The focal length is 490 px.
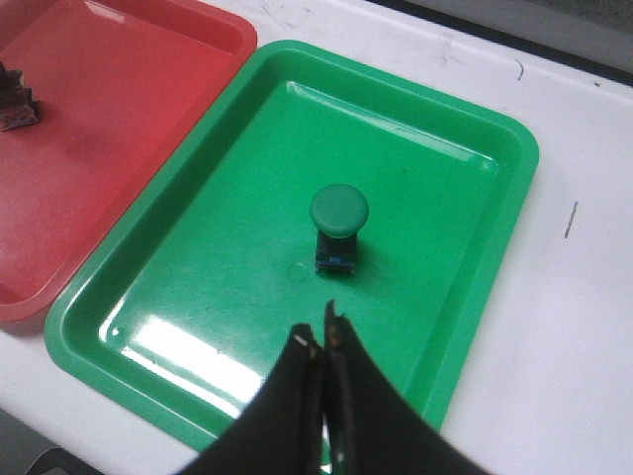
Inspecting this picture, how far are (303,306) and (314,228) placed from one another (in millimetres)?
66

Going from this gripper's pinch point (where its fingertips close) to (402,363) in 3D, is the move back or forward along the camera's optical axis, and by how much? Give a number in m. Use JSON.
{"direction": "forward", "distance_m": 0.222}

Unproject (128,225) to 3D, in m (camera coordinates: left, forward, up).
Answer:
(0.138, 0.363, 0.001)

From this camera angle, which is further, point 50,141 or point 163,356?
point 50,141

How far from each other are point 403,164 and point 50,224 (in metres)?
0.291

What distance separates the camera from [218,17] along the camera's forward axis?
1.527 ft

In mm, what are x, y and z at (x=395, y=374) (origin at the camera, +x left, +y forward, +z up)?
(-56, 335, -102)

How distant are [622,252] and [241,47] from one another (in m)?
0.364

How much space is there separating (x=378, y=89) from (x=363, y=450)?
0.395m

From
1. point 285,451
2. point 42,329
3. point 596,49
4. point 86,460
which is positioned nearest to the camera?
point 285,451

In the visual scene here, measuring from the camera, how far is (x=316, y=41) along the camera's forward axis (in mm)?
491

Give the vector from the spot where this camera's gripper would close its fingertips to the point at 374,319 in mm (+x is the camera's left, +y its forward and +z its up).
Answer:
(-41, 237, -36)

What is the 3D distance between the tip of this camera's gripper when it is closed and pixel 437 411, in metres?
0.211

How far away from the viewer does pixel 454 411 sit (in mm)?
325

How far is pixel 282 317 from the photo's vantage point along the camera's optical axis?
355mm

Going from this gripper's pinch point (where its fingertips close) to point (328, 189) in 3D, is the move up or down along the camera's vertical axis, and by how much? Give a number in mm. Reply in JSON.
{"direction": "up", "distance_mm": 56}

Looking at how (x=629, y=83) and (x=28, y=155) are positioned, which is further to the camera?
(x=629, y=83)

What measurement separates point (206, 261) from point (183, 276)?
0.066ft

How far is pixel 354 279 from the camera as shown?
0.368 meters

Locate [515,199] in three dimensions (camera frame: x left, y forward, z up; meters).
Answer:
(-0.154, 0.373, 0.020)

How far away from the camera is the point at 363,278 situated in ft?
1.208

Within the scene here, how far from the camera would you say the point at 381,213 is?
1.296 feet

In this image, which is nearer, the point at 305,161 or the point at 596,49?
the point at 305,161

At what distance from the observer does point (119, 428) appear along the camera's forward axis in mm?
319

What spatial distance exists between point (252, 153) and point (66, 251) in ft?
0.547

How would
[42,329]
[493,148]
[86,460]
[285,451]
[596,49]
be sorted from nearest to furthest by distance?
[285,451] < [86,460] < [42,329] < [493,148] < [596,49]

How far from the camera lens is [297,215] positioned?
39.5cm
